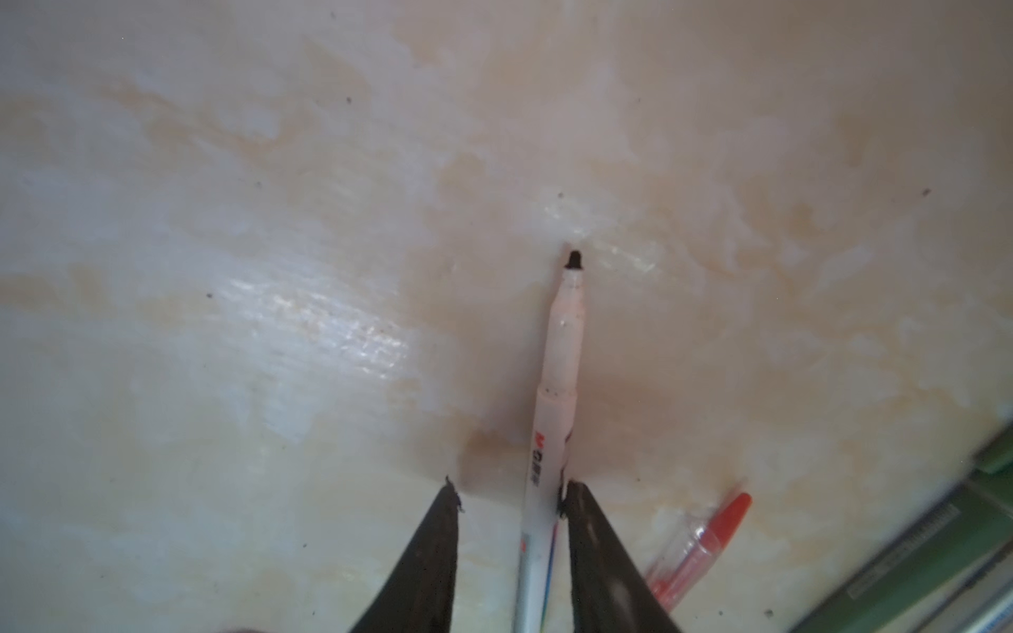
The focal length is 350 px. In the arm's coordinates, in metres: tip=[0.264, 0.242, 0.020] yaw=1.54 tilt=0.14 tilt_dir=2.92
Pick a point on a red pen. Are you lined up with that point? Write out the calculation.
Red pen: pixel (670, 583)
Spot straight below the gripper: (507, 476)
Error right in the image ≈ 0.054 m
Error up in the image ≈ -0.045 m
Image right, in the arm's axes = (cos(yaw), sin(yaw)) = (cos(1.54), sin(1.54)) = (0.031, 1.000)
Image up, in the arm's axes = (-sin(yaw), cos(yaw)) = (-1.000, 0.031)
Move = error right * image right + error up * image up = 0.054 * (0.031, 1.000) + (-0.045) * (-1.000, 0.031) = (0.047, 0.053) m
Goal = tip + move = (0.264, 0.242) + (0.047, 0.053) = (0.311, 0.295) m
Distance to move = sqrt(0.047^2 + 0.053^2) = 0.071 m
Lined up (within 0.02 m)? 0.071 >= 0.02, so no
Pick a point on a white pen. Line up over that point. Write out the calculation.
White pen: pixel (557, 390)
Spot straight below the gripper: (507, 476)
Error right in the image ≈ 0.012 m
Error up in the image ≈ 0.030 m
Image right, in the arm's axes = (cos(yaw), sin(yaw)) = (cos(1.54), sin(1.54)) = (0.031, 1.000)
Image up, in the arm's axes = (-sin(yaw), cos(yaw)) = (-1.000, 0.031)
Move = error right * image right + error up * image up = 0.012 * (0.031, 1.000) + 0.030 * (-1.000, 0.031) = (-0.030, 0.013) m
Goal = tip + move = (0.264, 0.242) + (-0.030, 0.013) = (0.234, 0.255) m
Distance to move = sqrt((-0.030)^2 + 0.013^2) = 0.033 m
Lined up before moving (within 0.02 m)? 0.033 >= 0.02, so no
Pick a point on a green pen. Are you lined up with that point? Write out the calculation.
Green pen: pixel (905, 561)
Spot straight below the gripper: (507, 476)
Error right in the image ≈ 0.129 m
Error up in the image ≈ -0.034 m
Image right, in the arm's axes = (cos(yaw), sin(yaw)) = (cos(1.54), sin(1.54)) = (0.031, 1.000)
Image up, in the arm's axes = (-sin(yaw), cos(yaw)) = (-1.000, 0.031)
Move = error right * image right + error up * image up = 0.129 * (0.031, 1.000) + (-0.034) * (-1.000, 0.031) = (0.038, 0.128) m
Goal = tip + move = (0.264, 0.242) + (0.038, 0.128) = (0.302, 0.370) m
Distance to move = sqrt(0.038^2 + 0.128^2) = 0.134 m
Lined up (within 0.02 m)? 0.134 >= 0.02, so no
